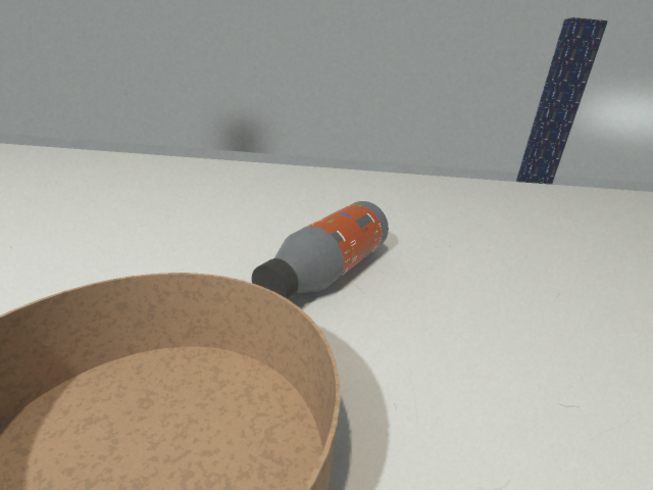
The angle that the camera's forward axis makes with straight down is 65°.
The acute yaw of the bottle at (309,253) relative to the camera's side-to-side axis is 58°.
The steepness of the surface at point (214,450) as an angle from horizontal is 0°.
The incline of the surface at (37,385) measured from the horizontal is 89°.
